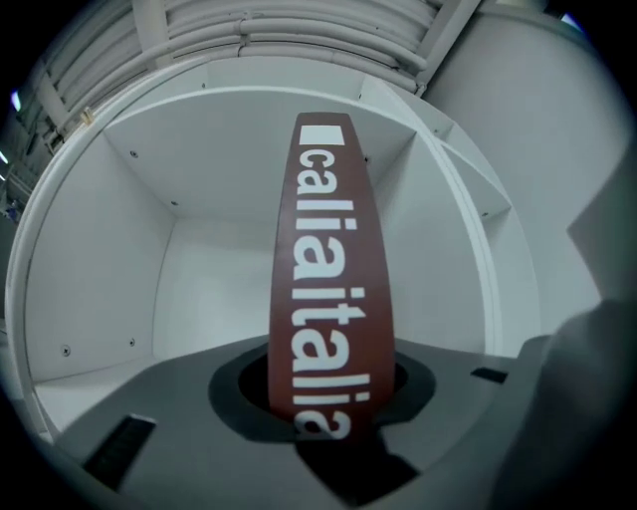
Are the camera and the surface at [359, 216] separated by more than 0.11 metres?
no
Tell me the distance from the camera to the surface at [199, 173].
0.163 metres
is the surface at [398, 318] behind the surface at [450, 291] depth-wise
yes
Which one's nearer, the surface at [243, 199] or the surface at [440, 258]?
the surface at [440, 258]
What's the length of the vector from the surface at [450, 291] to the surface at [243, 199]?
0.285 metres
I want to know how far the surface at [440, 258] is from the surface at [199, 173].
0.293 metres
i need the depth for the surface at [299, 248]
0.063 metres
